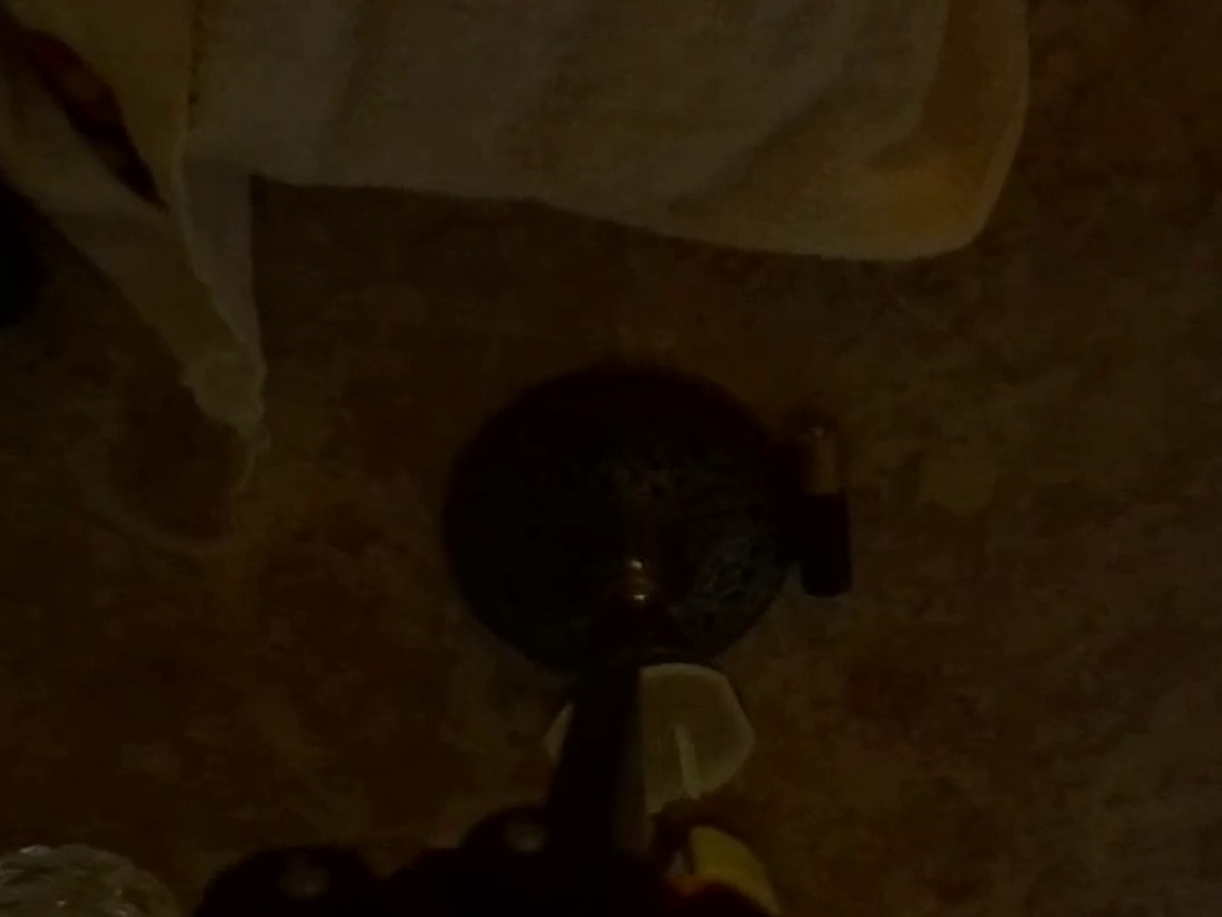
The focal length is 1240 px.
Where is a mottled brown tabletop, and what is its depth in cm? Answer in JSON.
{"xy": [1098, 437], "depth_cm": 34.5}
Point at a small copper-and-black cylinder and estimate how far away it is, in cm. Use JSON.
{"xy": [821, 513], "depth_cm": 32.9}
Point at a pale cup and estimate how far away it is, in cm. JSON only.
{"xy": [702, 734], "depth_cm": 25.6}
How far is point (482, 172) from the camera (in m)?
0.261
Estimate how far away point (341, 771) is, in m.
0.359
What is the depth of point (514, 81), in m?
0.246
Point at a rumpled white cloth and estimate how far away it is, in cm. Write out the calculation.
Pixel: (609, 100)
Endpoints: (9, 182), (1002, 182)
Apparent size = 1002 - 9 = 993 px
True size ≈ 20.9 cm
Depth = focal length * true size / apparent size = 1240 * 20.9 / 993 = 26.1 cm
